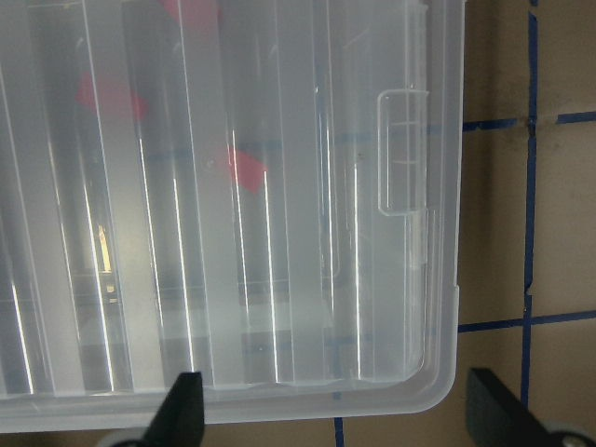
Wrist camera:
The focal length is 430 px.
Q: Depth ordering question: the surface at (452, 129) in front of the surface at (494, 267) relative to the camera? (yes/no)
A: Yes
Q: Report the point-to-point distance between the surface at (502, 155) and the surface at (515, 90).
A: About 7.0 cm
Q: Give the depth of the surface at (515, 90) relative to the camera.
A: About 46.9 cm
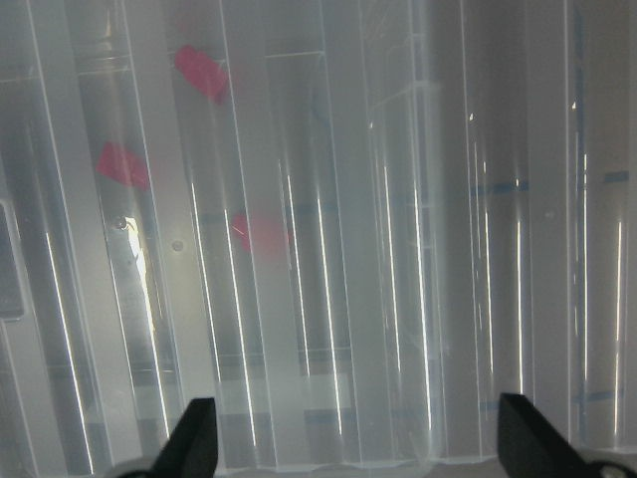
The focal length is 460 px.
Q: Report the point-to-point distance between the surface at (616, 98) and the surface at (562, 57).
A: About 6.9 cm
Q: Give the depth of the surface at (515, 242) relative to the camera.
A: About 48.2 cm
